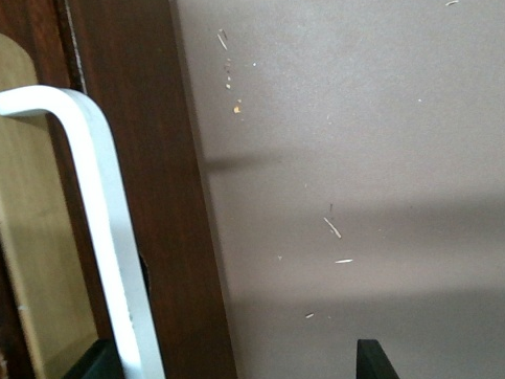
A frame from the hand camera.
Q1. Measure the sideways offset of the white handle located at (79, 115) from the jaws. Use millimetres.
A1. Left: 47 millimetres.

